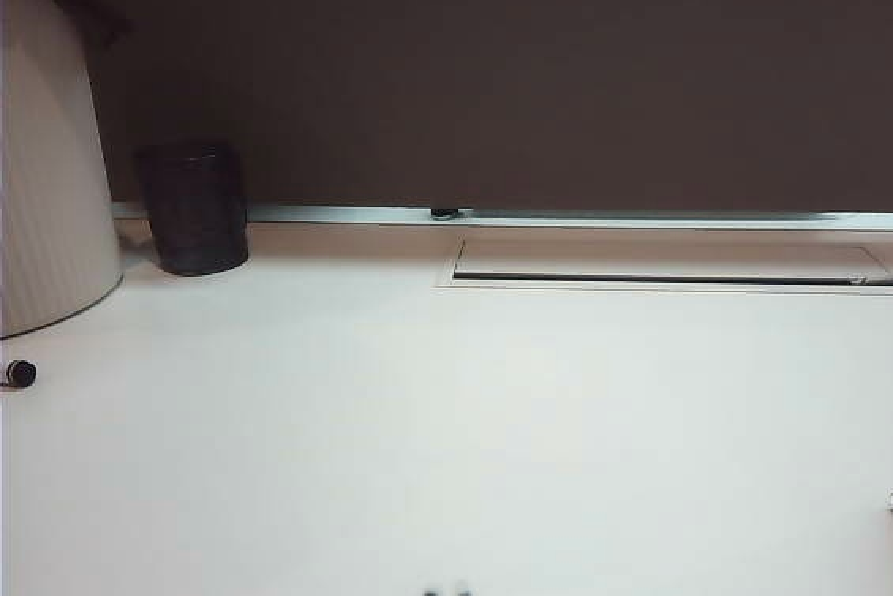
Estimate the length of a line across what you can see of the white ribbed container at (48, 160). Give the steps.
Physical size ≈ 20.9 cm
Edge pixels: (61, 11), (61, 320)
Size in pixels = 320 - 11 = 309 px
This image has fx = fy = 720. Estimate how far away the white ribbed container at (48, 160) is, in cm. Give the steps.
Distance = focal length · physical size / size in pixels = 720 · 20.9 / 309 = 48.7 cm
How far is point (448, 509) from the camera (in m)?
0.345
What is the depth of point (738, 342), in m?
0.497
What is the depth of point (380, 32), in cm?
61.7
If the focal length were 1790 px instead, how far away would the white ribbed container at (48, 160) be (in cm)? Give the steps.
Distance = focal length · physical size / size in pixels = 1790 · 20.9 / 309 = 121.1 cm
